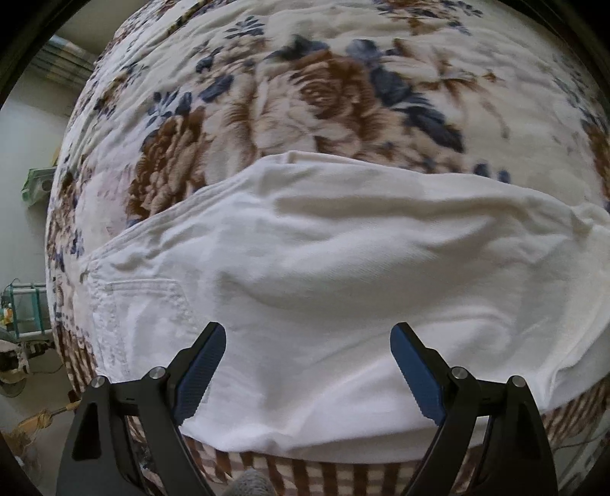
Q: Of the two, pixel (453, 119) and pixel (257, 108), which one is farther back?
A: pixel (257, 108)
Q: Check if pixel (137, 168) is closer to camera than pixel (336, 240).
A: Nope
Q: Looking at this photo, what's the depth of the floral blanket at (305, 95) in centimetres? Leave out the unit.
A: 19.0
Q: Estimate the real-world distance between pixel (148, 120) and the floral blanket at (305, 95). Measure in centimetres. Leave out the unit.
A: 24.8
Q: pixel (148, 120) or pixel (498, 219) nearer to camera
A: pixel (498, 219)
